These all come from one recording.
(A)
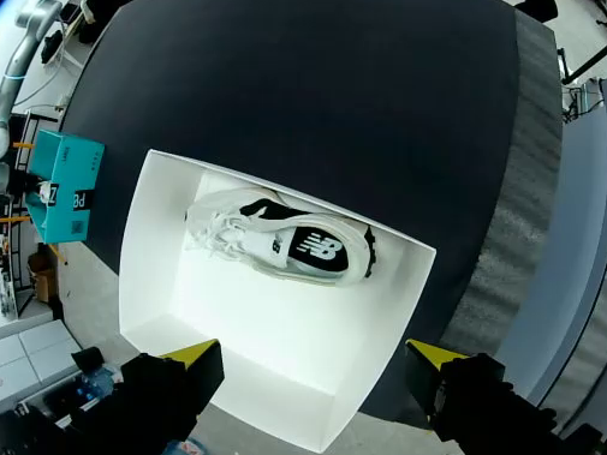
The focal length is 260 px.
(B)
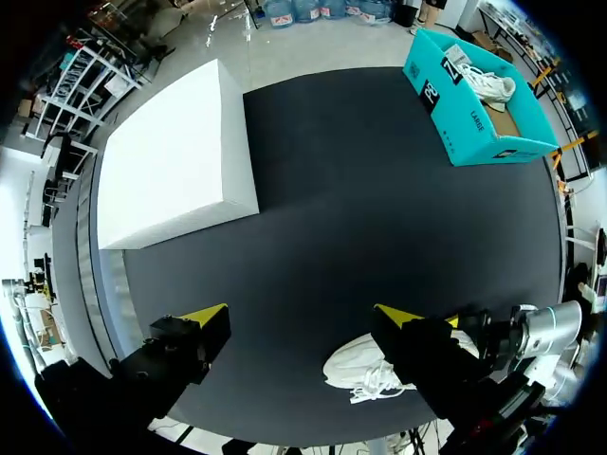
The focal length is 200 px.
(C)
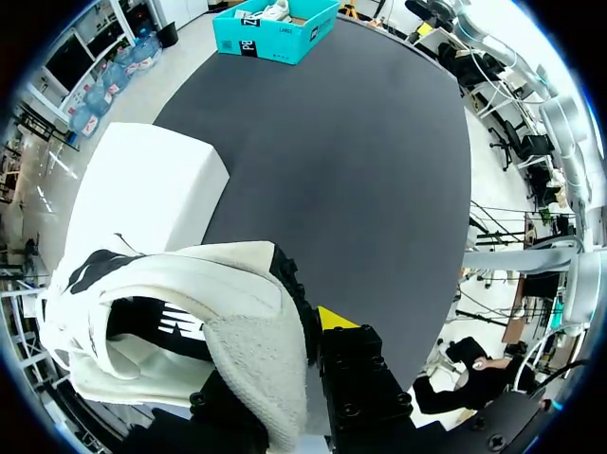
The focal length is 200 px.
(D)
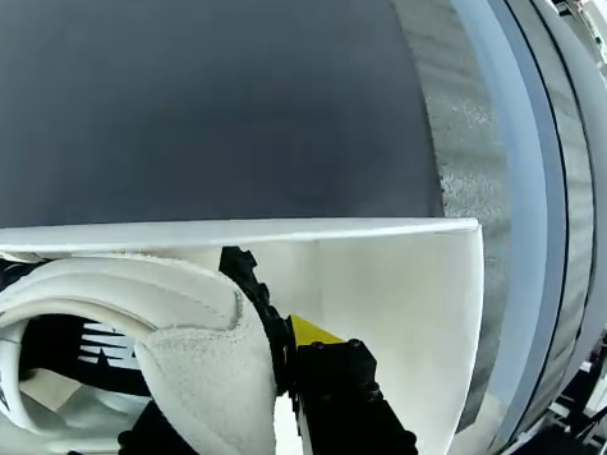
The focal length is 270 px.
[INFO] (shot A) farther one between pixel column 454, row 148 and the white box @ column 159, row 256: The white box @ column 159, row 256.
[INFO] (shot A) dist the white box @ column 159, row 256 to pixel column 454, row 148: 0.516m.
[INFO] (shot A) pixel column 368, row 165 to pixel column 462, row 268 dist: 0.213m.
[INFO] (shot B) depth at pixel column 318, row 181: 0.355m.
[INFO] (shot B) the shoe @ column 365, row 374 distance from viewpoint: 0.259m.
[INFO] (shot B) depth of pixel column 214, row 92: 0.239m.
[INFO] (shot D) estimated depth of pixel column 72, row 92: 0.147m.
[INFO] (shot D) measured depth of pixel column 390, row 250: 0.102m.
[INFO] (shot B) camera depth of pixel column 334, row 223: 0.349m.
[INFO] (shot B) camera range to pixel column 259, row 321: 0.361m.
